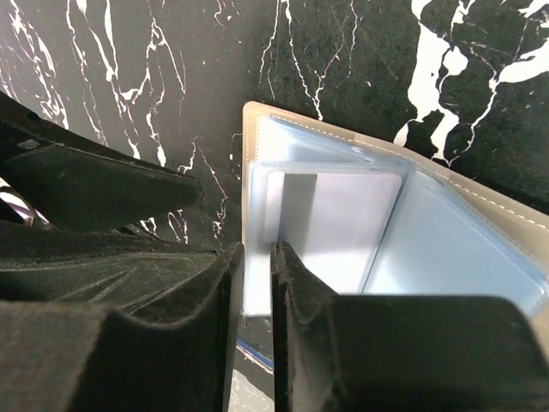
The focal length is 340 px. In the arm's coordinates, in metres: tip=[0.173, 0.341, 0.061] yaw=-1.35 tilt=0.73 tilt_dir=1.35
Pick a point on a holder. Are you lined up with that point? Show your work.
Holder: at (343, 223)
Going straight down, the gripper lands at: (259, 244)
Offset right in the image ≈ 0.026 m
Offset up in the image ≈ 0.007 m
Image right, in the arm's axes = (cos(yaw), sin(yaw)) = (cos(-1.35), sin(-1.35)) = (0.219, -0.976)
Image up, in the arm's axes = (-sin(yaw), cos(yaw)) = (0.976, 0.219)
Move = offset right × image right + offset up × image up = 0.026 × (0.219, -0.976) + 0.007 × (0.976, 0.219) = (0.013, -0.024) m
New position = tip + move = (0.173, 0.341) + (0.013, -0.024) = (0.186, 0.317) m
Distance to move = √(0.013² + (-0.024)²) = 0.027 m
Lined up (within 0.02 m)? 0.027 ≥ 0.02, so no
